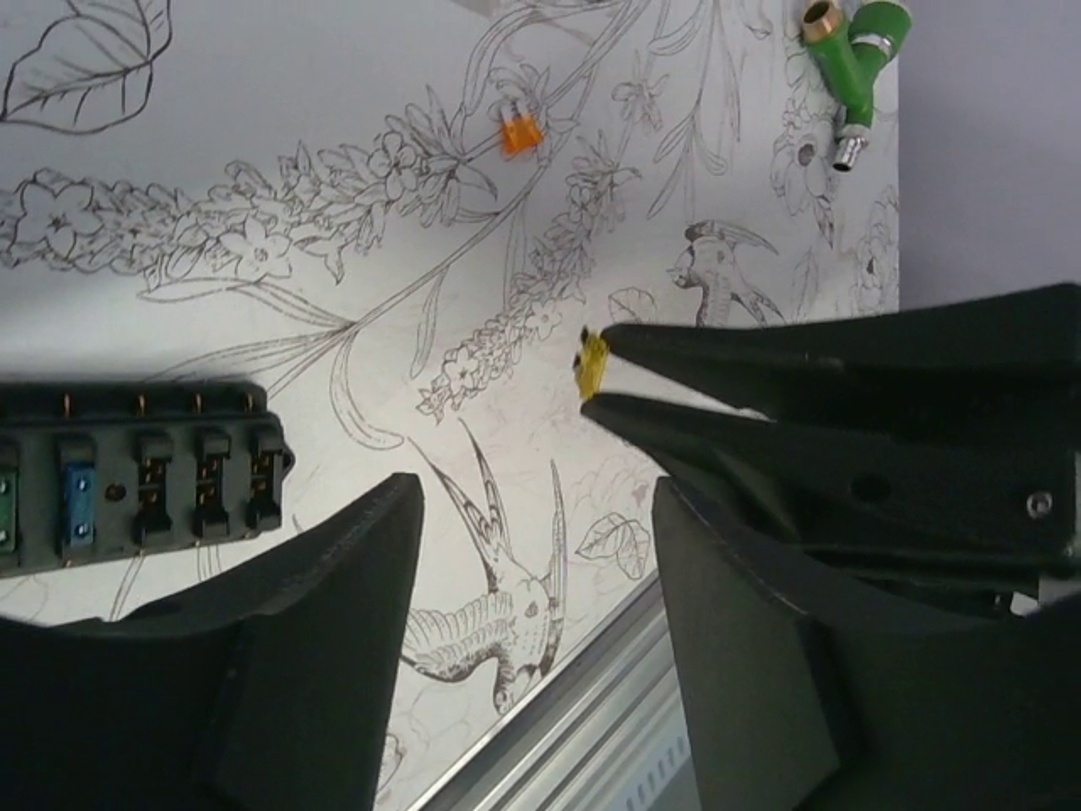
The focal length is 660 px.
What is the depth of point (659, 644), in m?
0.418
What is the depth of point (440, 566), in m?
0.289
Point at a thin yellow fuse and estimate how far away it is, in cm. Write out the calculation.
Position in the image: (592, 362)
Edges: (581, 397), (597, 335)
Size in the image = √((597 - 581)² + (397 - 335)²) = 64 px
Physical size ≈ 1.9 cm
Distance from the camera = focal length · physical size / size in the image = 660 · 1.9 / 64 = 19.6 cm
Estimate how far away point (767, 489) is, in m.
0.193
